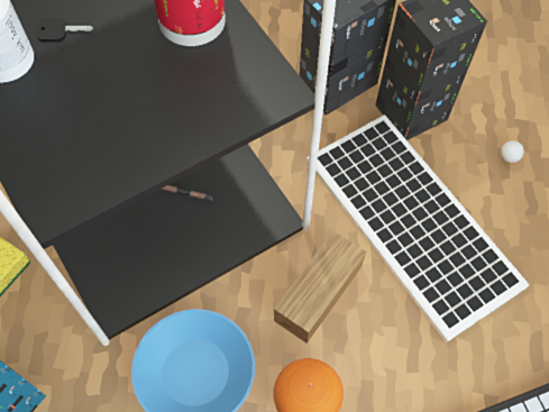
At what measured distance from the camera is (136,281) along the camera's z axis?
0.850m

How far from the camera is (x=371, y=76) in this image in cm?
97.3

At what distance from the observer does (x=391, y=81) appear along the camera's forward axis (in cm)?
91.1

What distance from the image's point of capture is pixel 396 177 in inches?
35.91

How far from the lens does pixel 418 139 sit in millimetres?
960

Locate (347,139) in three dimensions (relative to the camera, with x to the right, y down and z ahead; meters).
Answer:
(0.099, -0.090, 0.943)

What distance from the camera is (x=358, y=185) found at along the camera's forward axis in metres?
0.906

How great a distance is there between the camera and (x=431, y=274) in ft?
2.785

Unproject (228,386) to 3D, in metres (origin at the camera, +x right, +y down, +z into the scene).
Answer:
(-0.053, 0.208, 0.794)

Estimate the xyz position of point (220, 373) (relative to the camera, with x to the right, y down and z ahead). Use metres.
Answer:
(-0.063, 0.195, 0.804)

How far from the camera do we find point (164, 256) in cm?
86.6

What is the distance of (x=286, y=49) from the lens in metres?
1.032
